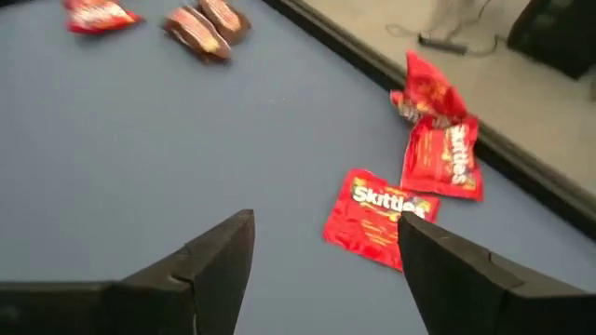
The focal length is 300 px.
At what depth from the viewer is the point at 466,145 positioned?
10.53 inches

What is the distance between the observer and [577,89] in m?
1.69

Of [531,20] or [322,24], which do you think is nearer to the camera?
[322,24]

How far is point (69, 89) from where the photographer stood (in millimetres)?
291

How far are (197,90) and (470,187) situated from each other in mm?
273

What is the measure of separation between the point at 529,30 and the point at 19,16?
2.32 metres

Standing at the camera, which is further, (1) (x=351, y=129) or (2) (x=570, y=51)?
(2) (x=570, y=51)

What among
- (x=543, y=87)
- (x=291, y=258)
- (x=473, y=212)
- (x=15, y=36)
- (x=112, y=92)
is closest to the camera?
(x=291, y=258)

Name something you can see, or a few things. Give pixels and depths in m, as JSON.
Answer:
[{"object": "red packet", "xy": [382, 219], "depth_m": 0.237}]

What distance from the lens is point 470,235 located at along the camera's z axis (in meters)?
0.24

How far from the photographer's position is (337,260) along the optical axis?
0.22m

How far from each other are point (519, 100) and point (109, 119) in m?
1.92

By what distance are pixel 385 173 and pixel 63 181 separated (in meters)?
0.27

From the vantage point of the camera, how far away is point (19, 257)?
0.20 m

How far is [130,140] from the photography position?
265 millimetres

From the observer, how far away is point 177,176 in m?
0.25

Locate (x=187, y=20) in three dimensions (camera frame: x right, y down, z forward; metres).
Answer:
(-0.123, -0.161, 0.326)

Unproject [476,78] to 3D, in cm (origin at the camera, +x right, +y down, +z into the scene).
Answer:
(98.6, -50.5, 167.3)
